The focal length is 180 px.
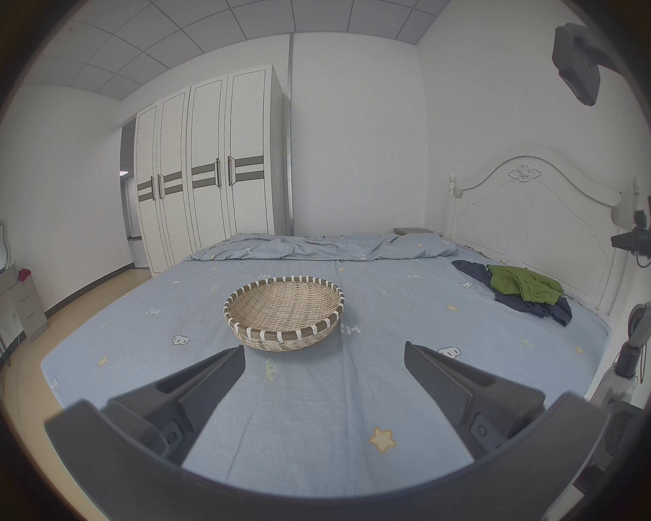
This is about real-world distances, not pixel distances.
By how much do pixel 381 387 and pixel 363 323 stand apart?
0.582 feet

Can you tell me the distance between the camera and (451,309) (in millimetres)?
447

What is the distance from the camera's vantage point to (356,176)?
174.6cm

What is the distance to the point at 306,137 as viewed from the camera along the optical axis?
5.250ft

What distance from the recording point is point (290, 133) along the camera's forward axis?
156.3 cm

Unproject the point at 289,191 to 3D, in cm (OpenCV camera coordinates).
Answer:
(-37.9, -72.7, 176.1)

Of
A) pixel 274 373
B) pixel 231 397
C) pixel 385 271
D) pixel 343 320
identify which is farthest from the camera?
pixel 385 271

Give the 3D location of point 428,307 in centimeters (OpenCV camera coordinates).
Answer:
(30.5, 13.8, 46.6)

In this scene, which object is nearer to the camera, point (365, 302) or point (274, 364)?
point (274, 364)

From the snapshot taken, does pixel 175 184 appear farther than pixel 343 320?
Yes

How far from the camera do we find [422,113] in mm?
1476

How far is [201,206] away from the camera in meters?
1.298

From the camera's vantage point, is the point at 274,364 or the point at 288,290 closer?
the point at 274,364

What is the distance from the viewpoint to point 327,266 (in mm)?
800

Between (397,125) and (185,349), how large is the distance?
2.368 m

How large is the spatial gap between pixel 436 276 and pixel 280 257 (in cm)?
74.3

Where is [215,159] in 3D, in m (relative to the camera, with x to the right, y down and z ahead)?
(-0.902, -0.836, 1.179)

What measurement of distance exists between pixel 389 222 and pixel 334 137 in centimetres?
109.8

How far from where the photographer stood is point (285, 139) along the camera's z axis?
5.155 ft

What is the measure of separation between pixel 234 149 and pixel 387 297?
4.942ft

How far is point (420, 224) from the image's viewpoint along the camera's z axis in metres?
1.909

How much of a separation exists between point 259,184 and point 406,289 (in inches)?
50.06

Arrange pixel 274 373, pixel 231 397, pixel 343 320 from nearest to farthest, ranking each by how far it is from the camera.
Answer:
pixel 231 397
pixel 274 373
pixel 343 320
